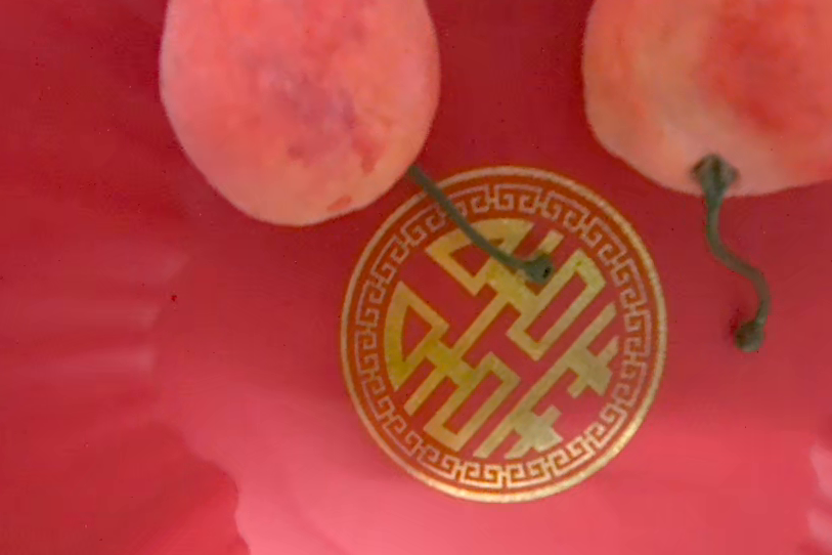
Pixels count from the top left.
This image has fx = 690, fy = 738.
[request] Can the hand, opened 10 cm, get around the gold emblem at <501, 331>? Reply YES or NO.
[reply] YES
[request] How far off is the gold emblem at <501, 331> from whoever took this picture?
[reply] In camera coordinates, the gold emblem at <501, 331> has a depth of 12.9 cm.
